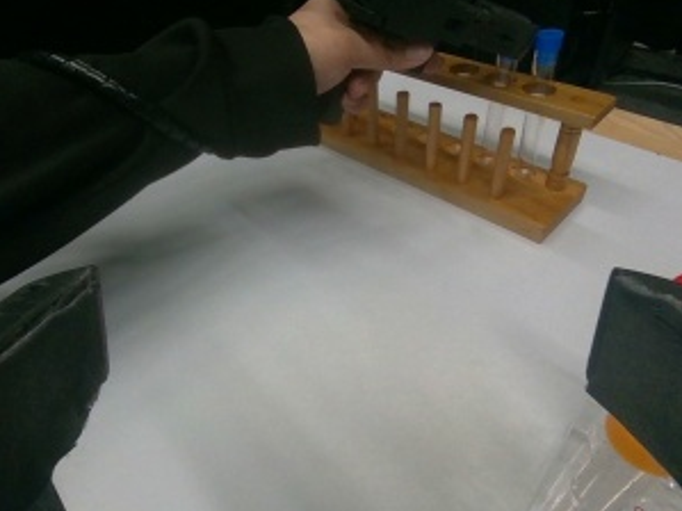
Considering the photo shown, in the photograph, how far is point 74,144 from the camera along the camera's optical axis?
0.847 ft

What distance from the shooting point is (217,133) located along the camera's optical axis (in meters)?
0.29

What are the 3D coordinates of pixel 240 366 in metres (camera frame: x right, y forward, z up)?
(-0.062, 0.300, -0.068)

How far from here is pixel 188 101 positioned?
10.93 inches

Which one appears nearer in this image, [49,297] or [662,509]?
[49,297]

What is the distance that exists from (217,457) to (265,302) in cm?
11.1

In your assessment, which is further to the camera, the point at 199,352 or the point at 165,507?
the point at 199,352

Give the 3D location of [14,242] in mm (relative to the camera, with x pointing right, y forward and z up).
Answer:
(-180, 257, 7)

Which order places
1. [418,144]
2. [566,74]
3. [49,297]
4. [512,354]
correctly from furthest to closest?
[566,74] > [418,144] > [512,354] > [49,297]

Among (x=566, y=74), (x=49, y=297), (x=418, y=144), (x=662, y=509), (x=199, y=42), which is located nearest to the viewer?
(x=49, y=297)

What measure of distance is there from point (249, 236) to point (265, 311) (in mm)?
81

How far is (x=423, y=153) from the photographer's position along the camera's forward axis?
43.5cm

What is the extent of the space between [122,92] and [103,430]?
19.0 centimetres

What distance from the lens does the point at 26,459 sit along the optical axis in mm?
61

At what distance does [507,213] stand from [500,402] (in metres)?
0.15

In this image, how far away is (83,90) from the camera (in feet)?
0.85

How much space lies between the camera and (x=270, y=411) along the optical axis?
277 mm

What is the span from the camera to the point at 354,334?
1.036 ft

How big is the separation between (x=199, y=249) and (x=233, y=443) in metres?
0.17

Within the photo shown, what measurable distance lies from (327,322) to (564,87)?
23.2cm

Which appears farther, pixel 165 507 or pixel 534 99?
pixel 534 99

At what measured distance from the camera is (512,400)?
0.28 metres

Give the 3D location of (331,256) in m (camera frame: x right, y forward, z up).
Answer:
(-0.008, 0.368, -0.001)
